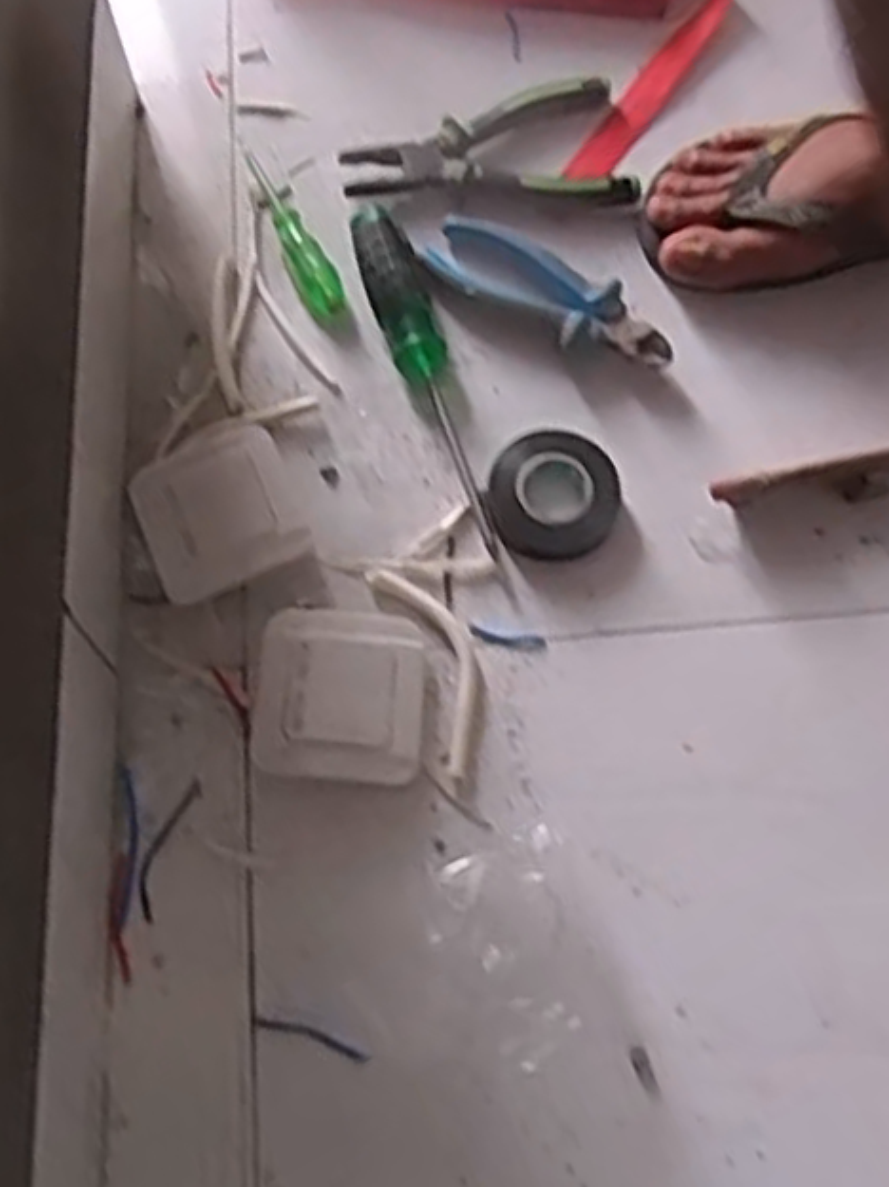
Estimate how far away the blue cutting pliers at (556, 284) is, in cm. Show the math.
Edge pixels: (415, 238), (672, 360)
Physical size across the view ≈ 15.8 cm
Size in the image = sqrt((672 - 415)^2 + (360 - 238)^2) = 284 px
Focal length ≈ 1250 px
Depth = focal length * physical size / size in the image = 1250 * 15.8 / 284 = 69.5 cm
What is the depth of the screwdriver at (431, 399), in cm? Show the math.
Edge pixels: (366, 207), (494, 561)
Physical size across the view ≈ 20.2 cm
Size in the image = sqrt((494 - 366)^2 + (561 - 207)^2) = 376 px
Depth = focal length * physical size / size in the image = 1250 * 20.2 / 376 = 67.2 cm
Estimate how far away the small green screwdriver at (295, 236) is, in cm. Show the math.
Edge pixels: (252, 154), (344, 338)
Physical size across the view ≈ 12.1 cm
Size in the image = sqrt((344 - 252)^2 + (338 - 154)^2) = 206 px
Depth = focal length * physical size / size in the image = 1250 * 12.1 / 206 = 73.4 cm
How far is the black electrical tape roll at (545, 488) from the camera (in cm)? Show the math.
Edge pixels: (484, 498), (623, 498)
Physical size across the view ≈ 7.2 cm
Size in the image = 623 - 484 = 139 px
Depth = focal length * physical size / size in the image = 1250 * 7.2 / 139 = 64.7 cm
